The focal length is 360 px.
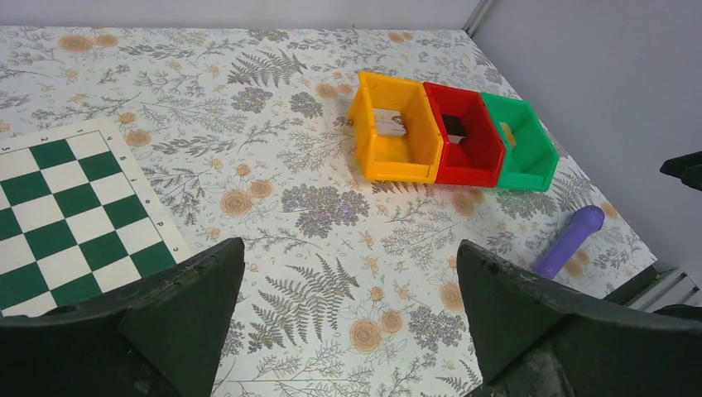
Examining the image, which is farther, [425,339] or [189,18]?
[189,18]

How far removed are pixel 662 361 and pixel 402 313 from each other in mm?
430

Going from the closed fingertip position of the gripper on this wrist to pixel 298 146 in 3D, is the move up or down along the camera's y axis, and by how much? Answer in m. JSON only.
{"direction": "up", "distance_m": 0.105}

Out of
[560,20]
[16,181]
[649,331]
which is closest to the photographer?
[649,331]

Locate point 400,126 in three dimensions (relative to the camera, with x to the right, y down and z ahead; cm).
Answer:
(8.5, -13.6, 63.5)

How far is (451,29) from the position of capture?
0.94 m

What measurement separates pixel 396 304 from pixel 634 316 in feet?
1.34

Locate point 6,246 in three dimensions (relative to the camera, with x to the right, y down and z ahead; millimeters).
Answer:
(-354, 46, 360)

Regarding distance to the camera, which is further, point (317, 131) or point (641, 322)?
point (317, 131)

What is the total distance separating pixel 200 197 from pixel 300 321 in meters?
0.20

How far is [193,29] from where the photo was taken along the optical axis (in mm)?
621

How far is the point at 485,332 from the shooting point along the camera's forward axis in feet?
0.38

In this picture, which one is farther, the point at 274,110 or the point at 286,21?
the point at 286,21

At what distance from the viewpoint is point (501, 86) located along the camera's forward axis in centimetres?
85.8

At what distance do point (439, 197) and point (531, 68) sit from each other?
0.50 metres

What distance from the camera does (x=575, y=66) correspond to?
768 millimetres

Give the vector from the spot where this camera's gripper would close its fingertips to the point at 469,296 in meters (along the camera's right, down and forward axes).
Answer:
(0.045, 0.016, -0.019)

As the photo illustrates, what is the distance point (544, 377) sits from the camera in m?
0.08

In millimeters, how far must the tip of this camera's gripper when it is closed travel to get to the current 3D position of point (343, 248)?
339

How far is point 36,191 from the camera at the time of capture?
397 millimetres

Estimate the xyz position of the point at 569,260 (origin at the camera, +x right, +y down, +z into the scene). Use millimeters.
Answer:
(353, 94, 576)

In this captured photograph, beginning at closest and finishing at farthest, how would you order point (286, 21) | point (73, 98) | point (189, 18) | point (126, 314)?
point (126, 314), point (73, 98), point (189, 18), point (286, 21)

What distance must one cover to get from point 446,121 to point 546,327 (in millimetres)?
629

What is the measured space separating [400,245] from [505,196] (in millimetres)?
258

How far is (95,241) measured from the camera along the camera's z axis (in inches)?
15.35

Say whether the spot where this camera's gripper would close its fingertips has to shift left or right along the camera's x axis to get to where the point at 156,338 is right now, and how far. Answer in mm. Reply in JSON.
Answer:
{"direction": "left", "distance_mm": 44}

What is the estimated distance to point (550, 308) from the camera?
78 millimetres
